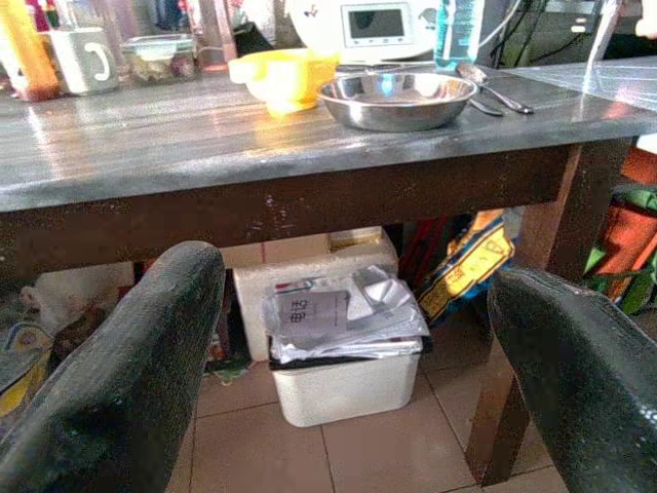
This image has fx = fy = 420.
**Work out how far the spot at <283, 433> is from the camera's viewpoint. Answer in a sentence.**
I'd estimate 90.5cm.

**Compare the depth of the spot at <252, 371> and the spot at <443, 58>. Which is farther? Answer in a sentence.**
It's the spot at <252, 371>.

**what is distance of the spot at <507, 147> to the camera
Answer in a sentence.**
It's 38.2cm away.

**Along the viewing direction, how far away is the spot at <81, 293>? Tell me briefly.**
Approximately 93.3cm.

